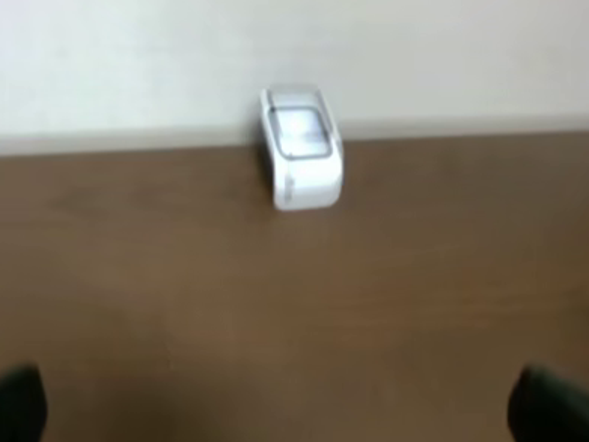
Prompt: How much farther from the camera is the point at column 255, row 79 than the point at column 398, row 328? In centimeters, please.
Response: 12.9

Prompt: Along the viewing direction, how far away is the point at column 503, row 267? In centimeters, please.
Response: 59.4

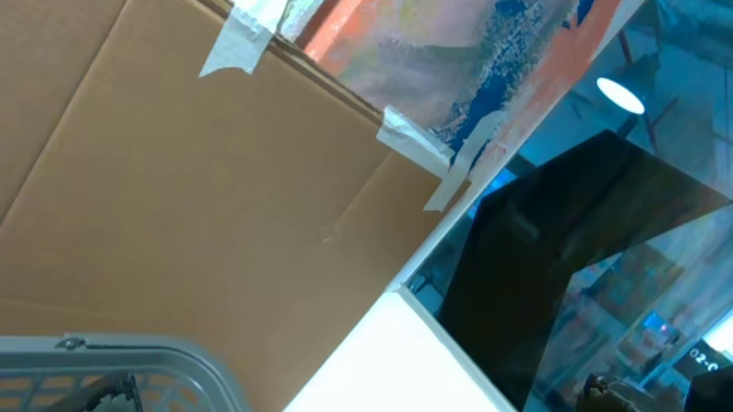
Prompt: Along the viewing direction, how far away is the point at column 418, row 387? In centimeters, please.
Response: 81.5

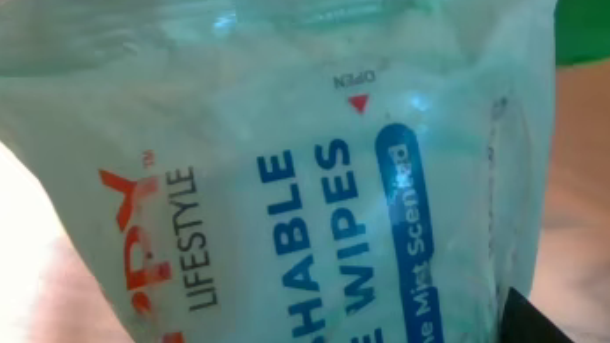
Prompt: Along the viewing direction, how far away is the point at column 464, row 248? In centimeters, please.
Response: 7.0

